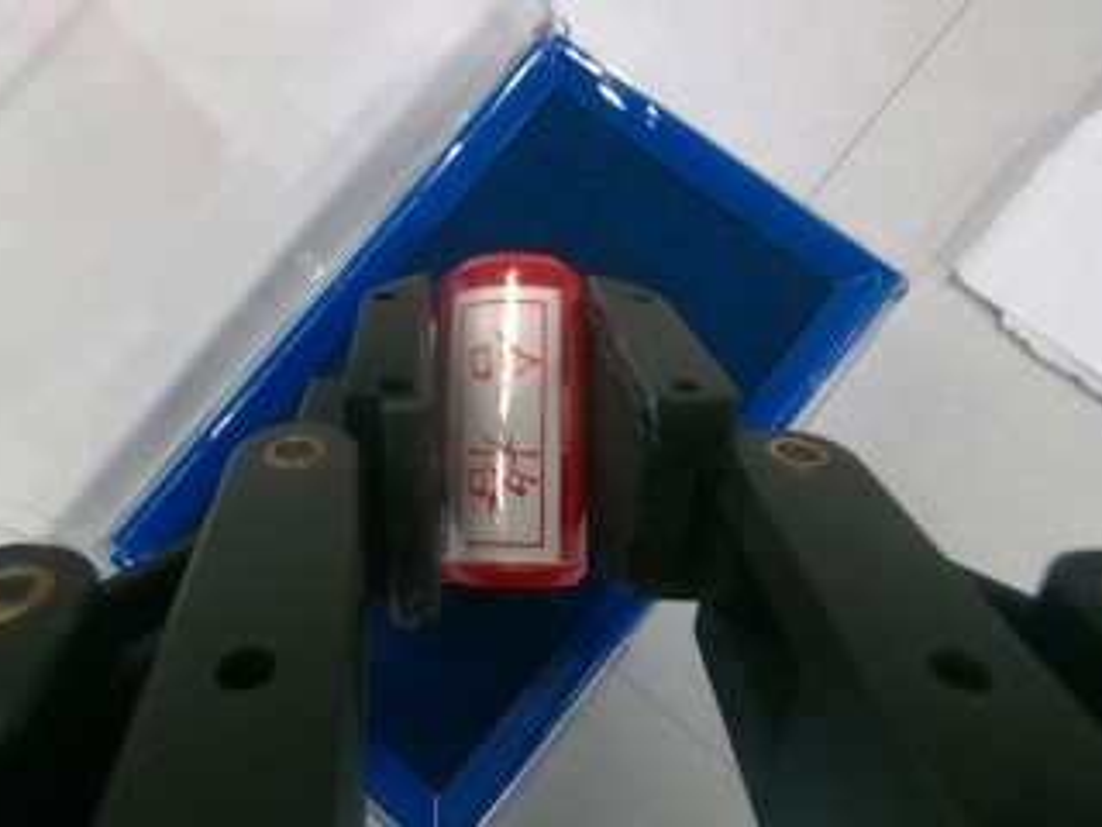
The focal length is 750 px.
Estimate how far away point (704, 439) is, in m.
0.08
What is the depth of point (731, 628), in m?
0.08
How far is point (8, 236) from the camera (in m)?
0.16
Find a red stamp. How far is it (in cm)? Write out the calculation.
Position in the image: (511, 422)
Opposite edges: (509, 253), (514, 583)
Apparent size = sqrt((514 - 509)**2 + (583 - 253)**2) = 330 px
Actual size ~ 4.7 cm
Depth = focal length * actual size / apparent size = 750 * 4.7 / 330 = 10.7 cm
